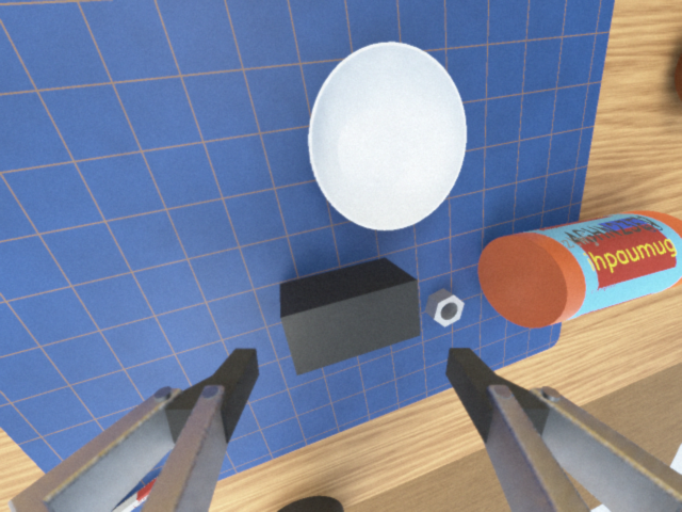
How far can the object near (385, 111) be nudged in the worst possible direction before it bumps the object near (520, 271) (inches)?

2.7

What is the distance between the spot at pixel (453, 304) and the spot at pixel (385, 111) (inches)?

6.2

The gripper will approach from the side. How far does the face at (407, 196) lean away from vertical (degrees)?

48

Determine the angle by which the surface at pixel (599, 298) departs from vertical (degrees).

83

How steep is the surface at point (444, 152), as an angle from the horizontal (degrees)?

60

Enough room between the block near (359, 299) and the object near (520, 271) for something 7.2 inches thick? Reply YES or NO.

NO

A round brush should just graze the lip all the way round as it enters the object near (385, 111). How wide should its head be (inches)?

3.5

